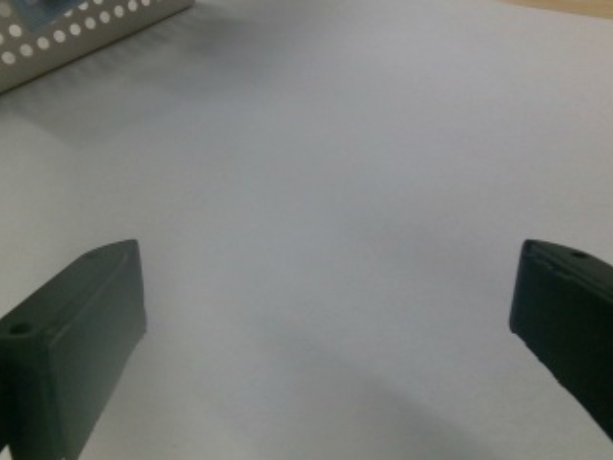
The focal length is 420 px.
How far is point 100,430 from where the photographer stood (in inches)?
5.60

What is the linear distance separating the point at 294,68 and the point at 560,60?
178 mm

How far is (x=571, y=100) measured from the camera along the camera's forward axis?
0.248 metres

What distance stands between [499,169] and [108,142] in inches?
9.16

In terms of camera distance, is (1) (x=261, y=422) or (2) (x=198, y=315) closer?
(1) (x=261, y=422)

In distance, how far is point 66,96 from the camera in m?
0.314

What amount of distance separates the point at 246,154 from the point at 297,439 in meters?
0.158

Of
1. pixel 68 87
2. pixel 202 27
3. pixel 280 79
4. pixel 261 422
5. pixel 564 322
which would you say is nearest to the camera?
pixel 564 322

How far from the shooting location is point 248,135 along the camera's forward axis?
10.03 inches

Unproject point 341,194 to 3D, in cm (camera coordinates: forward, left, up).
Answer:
(21.2, -1.8, 1.8)

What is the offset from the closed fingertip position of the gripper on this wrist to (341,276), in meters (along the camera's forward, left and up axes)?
(0.065, -0.011, -0.014)

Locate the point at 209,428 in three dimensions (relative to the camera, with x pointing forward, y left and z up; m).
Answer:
(0.140, 0.033, -0.068)

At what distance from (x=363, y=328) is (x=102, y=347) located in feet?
0.352

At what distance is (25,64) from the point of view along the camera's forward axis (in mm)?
328

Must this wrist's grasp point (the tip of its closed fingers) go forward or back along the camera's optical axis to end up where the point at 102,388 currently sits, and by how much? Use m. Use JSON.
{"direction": "back", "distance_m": 0.040}

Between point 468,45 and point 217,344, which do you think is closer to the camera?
point 217,344

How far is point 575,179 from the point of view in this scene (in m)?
0.205

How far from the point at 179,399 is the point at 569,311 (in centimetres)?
12.6

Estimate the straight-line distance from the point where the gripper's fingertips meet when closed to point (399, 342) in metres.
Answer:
0.064

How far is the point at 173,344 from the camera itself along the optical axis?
0.535ft

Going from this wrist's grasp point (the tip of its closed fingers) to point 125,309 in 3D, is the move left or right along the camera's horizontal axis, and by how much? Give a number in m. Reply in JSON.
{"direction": "left", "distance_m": 0.040}

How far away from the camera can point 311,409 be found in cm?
14.2

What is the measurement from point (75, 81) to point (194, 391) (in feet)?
0.970

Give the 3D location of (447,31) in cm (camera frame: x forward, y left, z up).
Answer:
(32.4, -10.8, 15.3)

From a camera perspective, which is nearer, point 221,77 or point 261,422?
point 261,422

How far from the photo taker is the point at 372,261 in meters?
0.182

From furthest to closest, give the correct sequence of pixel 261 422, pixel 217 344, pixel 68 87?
pixel 68 87 > pixel 217 344 > pixel 261 422
